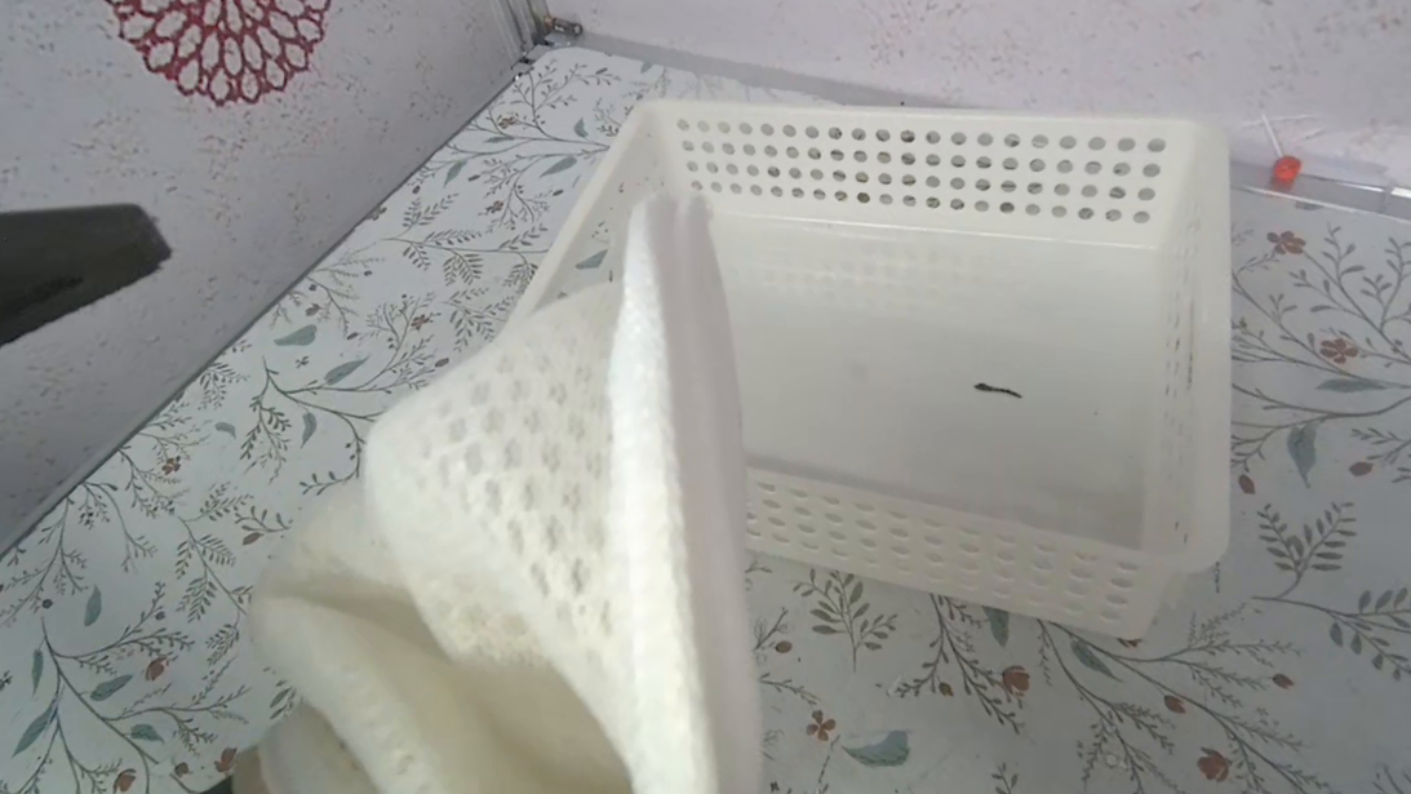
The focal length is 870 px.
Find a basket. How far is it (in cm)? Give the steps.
Pixel: (976, 271)
Opposite edges: (866, 575), (885, 108)
Apparent span = √((885 − 866)² + (575 − 108)²) = 467 px
Actual span ≈ 26.3 cm
Distance from the camera = focal length × actual span / apparent span = 870 × 26.3 / 467 = 49.0 cm
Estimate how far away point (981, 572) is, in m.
0.383
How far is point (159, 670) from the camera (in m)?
0.484
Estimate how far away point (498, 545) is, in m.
0.104
